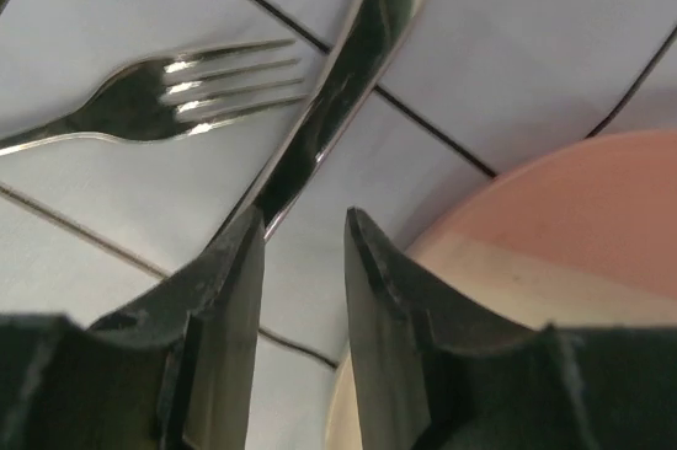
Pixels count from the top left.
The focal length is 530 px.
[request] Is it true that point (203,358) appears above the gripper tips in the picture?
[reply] No.
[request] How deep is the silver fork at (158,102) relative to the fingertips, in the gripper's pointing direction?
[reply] That'd be 0.8 inches.
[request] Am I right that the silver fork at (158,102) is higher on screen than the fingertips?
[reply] Yes.
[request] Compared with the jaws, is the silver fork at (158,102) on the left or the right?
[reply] Left, no doubt.
